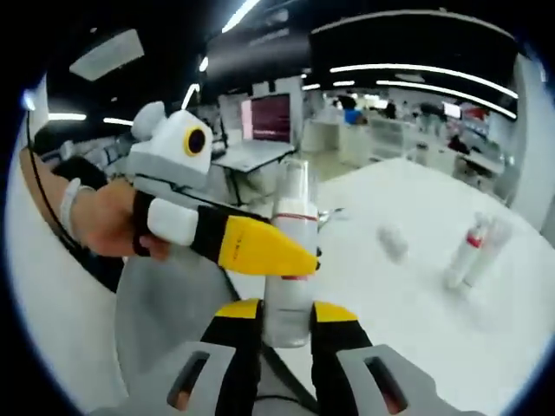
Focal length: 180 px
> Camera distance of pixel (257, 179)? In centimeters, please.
roughly 212.2 centimeters
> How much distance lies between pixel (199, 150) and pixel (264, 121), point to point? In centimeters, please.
roughly 68.7 centimeters
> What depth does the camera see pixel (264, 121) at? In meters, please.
roughly 0.726 meters
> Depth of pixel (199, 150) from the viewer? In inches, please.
roughly 5.6 inches
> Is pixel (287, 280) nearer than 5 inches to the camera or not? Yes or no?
yes
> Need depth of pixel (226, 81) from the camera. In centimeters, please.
roughly 62.7 centimeters
